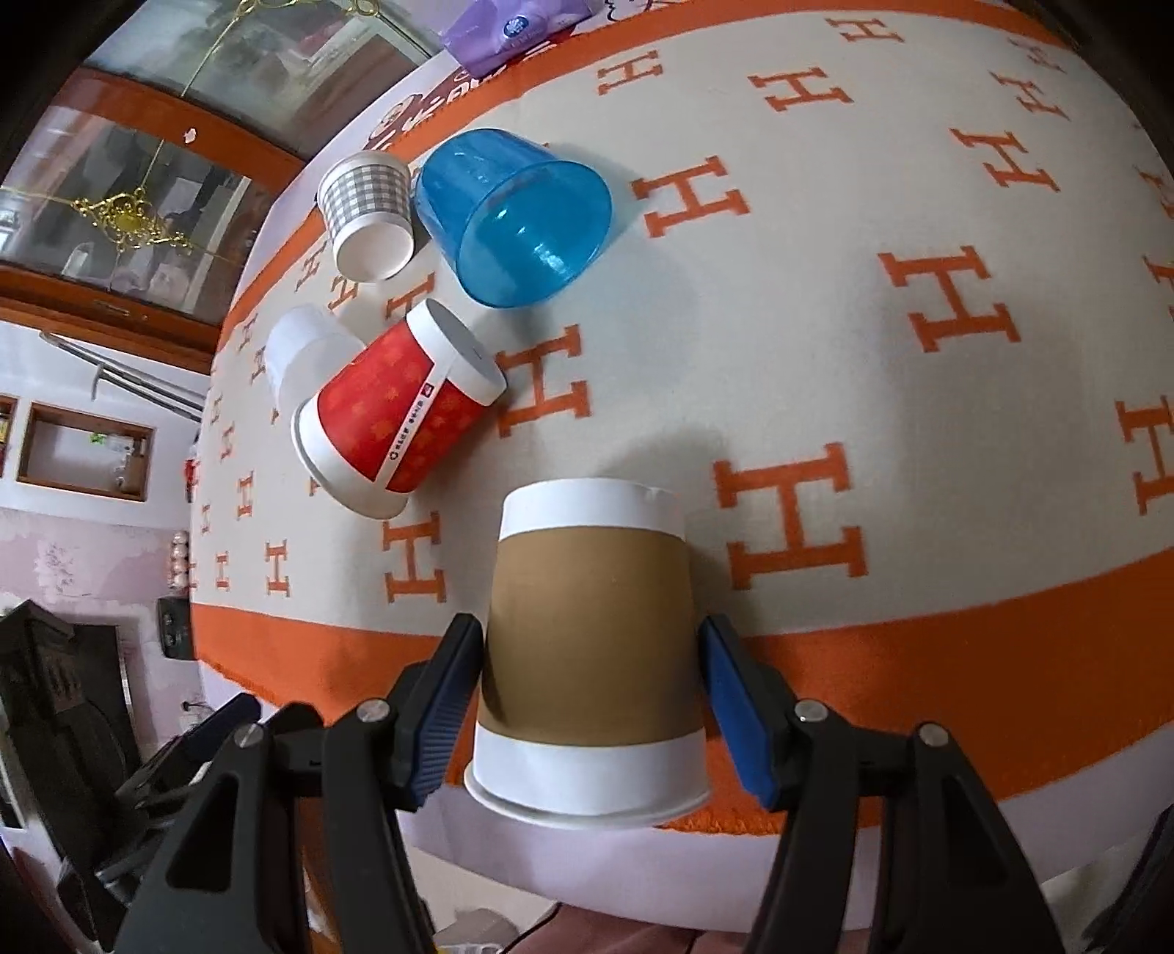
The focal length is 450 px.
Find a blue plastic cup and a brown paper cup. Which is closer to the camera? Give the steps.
Blue plastic cup: pixel (478, 194), depth ≈ 13.4 cm
Brown paper cup: pixel (588, 717), depth ≈ 9.2 cm
Depths: 9.2 < 13.4
Closer: brown paper cup
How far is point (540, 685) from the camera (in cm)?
9.6
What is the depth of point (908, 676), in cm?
10.8
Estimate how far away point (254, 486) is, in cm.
32.8
